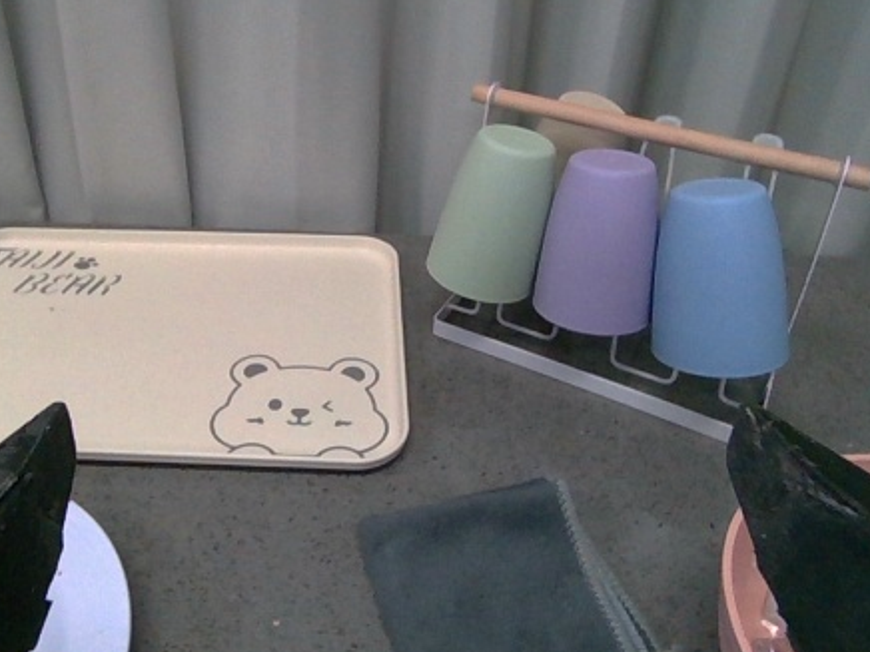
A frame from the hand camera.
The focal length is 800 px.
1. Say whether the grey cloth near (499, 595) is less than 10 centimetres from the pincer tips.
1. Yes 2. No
2. No
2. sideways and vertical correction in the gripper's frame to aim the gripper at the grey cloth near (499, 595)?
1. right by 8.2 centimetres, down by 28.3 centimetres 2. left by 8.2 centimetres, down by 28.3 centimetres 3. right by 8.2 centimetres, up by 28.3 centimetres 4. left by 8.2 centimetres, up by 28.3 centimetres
1. right by 8.2 centimetres, down by 28.3 centimetres
